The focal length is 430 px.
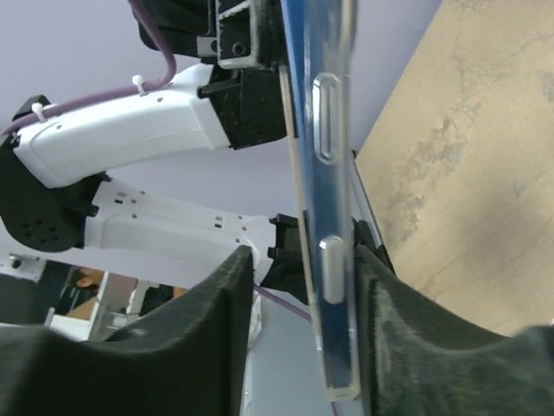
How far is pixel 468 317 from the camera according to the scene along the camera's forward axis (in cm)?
37.0

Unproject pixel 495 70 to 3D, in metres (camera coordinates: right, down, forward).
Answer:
(0.227, -0.142, 0.421)

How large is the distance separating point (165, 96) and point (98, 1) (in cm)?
35.7

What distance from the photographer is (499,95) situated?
0.41 metres

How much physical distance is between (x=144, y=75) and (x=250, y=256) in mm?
601

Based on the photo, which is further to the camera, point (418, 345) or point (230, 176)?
point (230, 176)

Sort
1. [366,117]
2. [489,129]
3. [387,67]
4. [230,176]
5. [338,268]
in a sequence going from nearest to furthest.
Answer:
[338,268]
[489,129]
[387,67]
[366,117]
[230,176]

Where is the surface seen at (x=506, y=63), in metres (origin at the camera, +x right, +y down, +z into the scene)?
(0.231, -0.145, 0.409)

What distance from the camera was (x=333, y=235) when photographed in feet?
0.38

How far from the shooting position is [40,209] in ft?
1.31

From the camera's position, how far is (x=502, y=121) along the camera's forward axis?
1.288 feet

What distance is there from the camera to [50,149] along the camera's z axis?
368mm

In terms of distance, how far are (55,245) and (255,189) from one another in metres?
0.42

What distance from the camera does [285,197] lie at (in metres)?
0.82

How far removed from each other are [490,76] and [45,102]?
1.460 feet

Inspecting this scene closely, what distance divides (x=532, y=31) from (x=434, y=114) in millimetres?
146

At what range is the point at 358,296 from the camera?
0.376 feet

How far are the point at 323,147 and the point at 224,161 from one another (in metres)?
0.68

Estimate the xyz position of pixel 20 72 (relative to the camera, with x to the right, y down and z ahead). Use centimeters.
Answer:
(-38.1, -20.2, 65.4)

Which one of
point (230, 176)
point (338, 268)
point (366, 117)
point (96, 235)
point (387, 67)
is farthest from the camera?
point (230, 176)

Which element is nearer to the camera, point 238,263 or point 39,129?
point 238,263

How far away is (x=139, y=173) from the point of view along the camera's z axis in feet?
2.54

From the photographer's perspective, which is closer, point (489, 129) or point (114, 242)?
point (489, 129)
